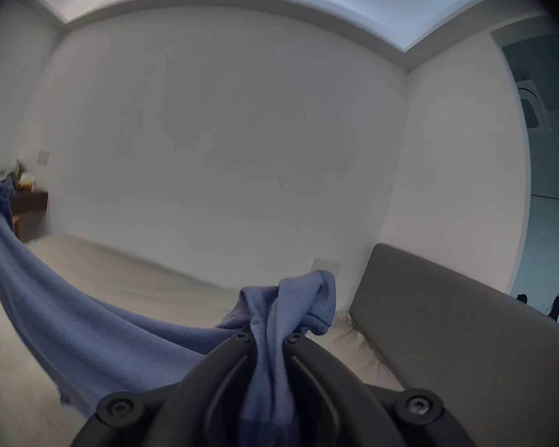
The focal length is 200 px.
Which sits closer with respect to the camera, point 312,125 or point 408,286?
point 408,286

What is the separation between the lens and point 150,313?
60.9 centimetres

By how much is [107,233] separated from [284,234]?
3.474ft

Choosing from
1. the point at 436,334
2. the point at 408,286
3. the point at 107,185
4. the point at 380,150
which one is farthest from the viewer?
the point at 380,150

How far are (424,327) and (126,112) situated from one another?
6.010 feet

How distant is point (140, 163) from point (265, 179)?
2.291ft

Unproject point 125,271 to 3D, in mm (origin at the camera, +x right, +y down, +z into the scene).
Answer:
(-759, 226, 792)

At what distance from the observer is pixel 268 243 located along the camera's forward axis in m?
1.073

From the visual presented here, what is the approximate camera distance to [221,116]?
95.9 centimetres

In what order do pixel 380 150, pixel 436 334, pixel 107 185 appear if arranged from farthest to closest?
pixel 380 150
pixel 107 185
pixel 436 334

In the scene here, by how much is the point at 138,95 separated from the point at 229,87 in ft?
1.839

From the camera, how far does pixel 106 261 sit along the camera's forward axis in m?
0.794

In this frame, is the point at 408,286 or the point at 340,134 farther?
the point at 340,134

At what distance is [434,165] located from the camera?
0.839 m

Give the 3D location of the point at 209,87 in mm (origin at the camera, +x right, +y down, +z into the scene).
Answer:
(-374, -768, 926)

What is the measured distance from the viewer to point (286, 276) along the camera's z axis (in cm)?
110.9

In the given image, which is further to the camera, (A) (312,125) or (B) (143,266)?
(A) (312,125)

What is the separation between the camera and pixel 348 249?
1151 mm

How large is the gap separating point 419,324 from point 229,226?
998 millimetres

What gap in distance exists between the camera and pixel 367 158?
1113 mm

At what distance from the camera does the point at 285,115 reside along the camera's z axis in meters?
1.014

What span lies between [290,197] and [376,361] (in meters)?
0.917

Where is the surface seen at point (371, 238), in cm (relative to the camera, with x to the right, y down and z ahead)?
(56.3, 8.1, 116.7)
